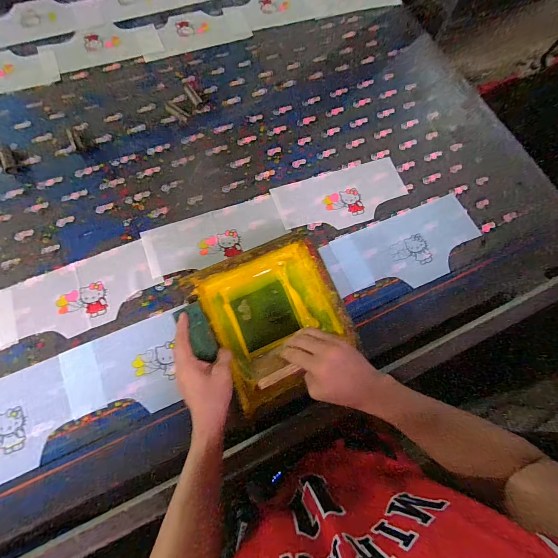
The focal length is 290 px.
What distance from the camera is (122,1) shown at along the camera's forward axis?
2.622 feet

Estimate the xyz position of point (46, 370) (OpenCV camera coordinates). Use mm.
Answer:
(-394, 155, 490)

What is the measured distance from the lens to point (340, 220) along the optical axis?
0.603 metres

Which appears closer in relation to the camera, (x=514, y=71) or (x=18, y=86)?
(x=18, y=86)

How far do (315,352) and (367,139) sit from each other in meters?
0.538

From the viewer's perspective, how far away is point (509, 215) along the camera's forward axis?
0.613 metres

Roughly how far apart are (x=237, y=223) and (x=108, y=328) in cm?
30.6

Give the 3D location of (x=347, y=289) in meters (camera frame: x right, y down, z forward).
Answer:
(0.132, 0.021, 0.557)

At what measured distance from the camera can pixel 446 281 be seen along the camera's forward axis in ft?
1.893

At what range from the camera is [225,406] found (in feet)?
1.272

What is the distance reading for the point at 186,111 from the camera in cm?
67.2

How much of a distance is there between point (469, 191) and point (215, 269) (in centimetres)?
58.5

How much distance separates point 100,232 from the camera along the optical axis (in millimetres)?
570

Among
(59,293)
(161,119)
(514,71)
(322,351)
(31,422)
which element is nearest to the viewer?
(322,351)

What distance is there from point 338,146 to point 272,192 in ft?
0.655

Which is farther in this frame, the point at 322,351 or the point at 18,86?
the point at 18,86

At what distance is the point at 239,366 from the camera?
0.474 meters

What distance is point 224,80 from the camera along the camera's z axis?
2.329 feet

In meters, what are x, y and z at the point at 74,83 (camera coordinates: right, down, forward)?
(-0.490, -0.468, 0.694)

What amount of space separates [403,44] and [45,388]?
3.662 ft

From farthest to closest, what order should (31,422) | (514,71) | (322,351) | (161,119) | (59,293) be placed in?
(514,71) > (161,119) > (59,293) > (31,422) > (322,351)

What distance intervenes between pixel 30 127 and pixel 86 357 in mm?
535

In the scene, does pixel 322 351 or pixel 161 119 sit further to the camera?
pixel 161 119
